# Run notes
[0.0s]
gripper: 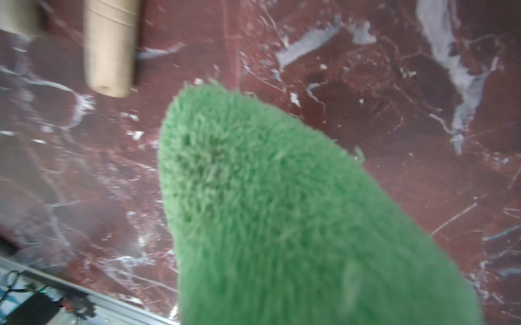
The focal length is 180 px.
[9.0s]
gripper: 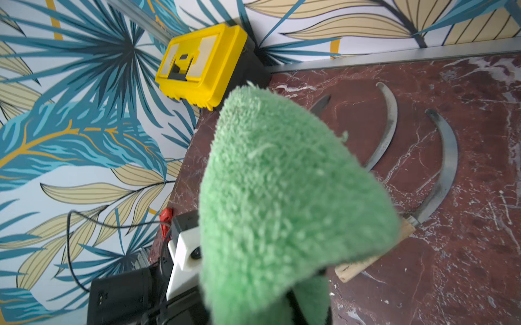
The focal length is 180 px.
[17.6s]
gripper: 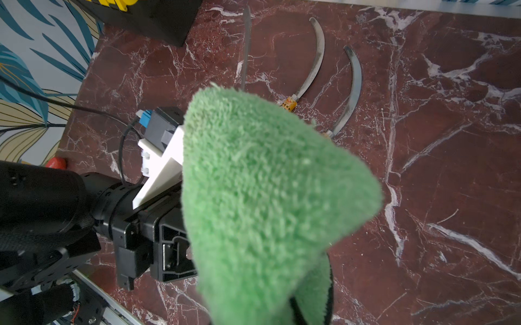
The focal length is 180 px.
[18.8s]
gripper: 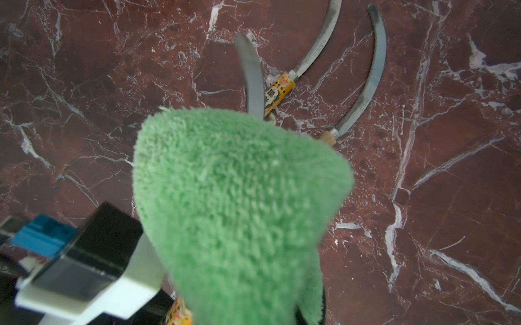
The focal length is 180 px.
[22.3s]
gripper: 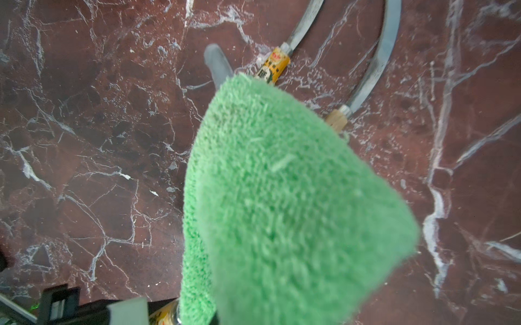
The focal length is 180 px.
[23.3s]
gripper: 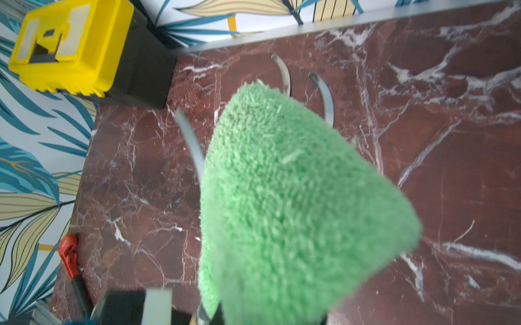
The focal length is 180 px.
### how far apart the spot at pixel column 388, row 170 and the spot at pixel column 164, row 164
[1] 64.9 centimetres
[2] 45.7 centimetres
2

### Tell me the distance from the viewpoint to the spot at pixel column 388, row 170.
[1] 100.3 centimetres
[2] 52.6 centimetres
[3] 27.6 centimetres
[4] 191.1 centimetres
3

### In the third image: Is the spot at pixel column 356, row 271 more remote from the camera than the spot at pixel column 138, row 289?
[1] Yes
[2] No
2

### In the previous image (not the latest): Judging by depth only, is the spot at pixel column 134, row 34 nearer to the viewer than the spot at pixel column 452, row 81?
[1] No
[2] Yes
1

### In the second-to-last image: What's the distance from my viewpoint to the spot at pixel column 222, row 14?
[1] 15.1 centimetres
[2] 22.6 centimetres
2

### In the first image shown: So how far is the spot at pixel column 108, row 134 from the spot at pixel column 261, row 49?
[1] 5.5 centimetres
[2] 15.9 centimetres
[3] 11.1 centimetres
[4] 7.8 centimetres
2

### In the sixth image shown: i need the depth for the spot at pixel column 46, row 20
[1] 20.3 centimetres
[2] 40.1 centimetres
2

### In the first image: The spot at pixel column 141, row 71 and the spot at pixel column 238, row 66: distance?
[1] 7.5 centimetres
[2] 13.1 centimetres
1

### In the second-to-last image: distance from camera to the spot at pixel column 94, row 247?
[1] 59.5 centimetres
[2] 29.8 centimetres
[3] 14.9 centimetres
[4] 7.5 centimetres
2

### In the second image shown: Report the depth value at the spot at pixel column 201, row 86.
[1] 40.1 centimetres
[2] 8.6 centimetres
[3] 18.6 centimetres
1

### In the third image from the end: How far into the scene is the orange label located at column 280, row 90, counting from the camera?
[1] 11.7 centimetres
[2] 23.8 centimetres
2

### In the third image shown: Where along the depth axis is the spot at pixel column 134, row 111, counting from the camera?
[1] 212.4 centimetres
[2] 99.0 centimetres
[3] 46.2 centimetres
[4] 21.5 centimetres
3

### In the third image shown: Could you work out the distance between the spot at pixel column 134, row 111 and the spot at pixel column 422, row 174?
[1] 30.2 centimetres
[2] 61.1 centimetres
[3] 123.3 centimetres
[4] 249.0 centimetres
2

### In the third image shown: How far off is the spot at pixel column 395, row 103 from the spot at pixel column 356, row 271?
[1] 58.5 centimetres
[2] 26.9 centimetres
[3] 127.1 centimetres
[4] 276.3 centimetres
2

